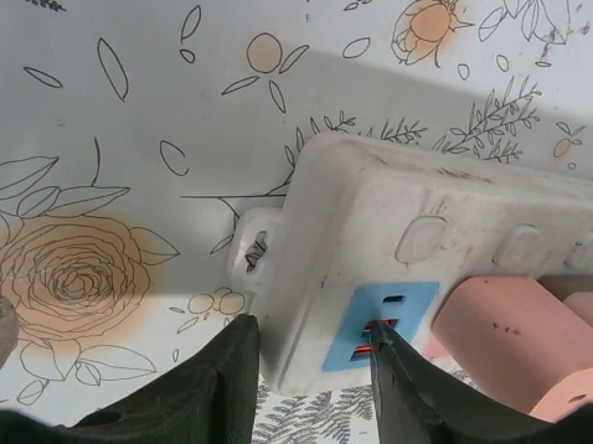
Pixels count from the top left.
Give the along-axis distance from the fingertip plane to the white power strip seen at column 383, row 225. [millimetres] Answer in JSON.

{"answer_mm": 7}

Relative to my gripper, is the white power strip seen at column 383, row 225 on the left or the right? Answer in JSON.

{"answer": "right"}

